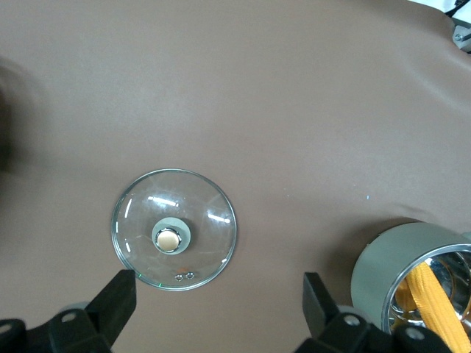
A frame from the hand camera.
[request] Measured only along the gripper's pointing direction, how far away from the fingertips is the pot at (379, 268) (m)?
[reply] I'd say 0.306m.
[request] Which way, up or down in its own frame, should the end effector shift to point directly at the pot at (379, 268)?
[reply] The gripper should go down.
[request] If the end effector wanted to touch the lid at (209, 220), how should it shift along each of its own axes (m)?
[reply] It's 0.045m left, 0.050m down and 0.385m forward in the gripper's frame.
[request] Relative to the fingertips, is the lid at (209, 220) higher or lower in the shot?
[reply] The lid at (209, 220) is higher in the shot.
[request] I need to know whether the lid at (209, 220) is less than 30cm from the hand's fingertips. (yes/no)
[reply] no
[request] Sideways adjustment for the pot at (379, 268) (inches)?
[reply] Roughly 9.8in right for the pot at (379, 268).
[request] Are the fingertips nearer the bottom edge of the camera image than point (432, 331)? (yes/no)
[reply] No.
